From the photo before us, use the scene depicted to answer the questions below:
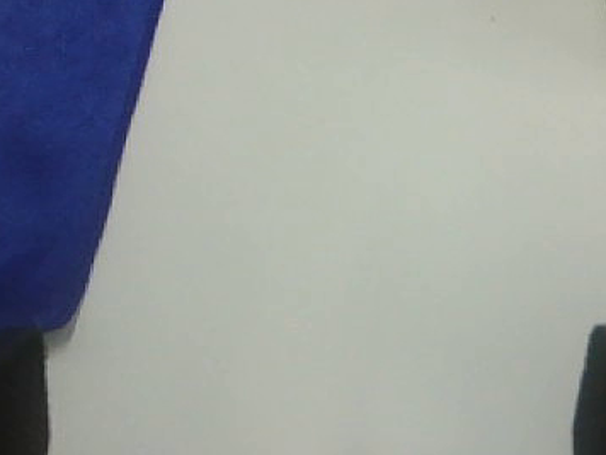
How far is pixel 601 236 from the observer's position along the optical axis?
373mm

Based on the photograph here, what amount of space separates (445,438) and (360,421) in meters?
0.032

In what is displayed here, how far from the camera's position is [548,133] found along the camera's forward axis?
1.304 ft

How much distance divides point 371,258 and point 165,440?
0.360ft

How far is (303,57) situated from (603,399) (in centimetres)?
31.6

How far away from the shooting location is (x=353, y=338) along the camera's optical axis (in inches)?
13.47

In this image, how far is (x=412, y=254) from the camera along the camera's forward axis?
1.187 feet

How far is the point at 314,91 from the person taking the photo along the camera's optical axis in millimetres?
400

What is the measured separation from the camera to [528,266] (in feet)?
1.191

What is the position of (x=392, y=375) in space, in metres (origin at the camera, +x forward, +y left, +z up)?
(0.336, -0.035, -0.057)

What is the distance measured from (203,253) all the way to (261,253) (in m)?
0.024

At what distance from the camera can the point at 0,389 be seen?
0.340 feet

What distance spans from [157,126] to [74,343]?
0.344 ft

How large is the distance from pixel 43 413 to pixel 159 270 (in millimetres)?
231

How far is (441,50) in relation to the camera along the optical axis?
417 millimetres

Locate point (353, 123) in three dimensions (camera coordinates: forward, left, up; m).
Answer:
(0.392, -0.023, 0.048)

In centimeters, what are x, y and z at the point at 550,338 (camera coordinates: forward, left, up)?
(34.8, -10.0, -4.4)

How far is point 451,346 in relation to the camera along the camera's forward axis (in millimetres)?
343
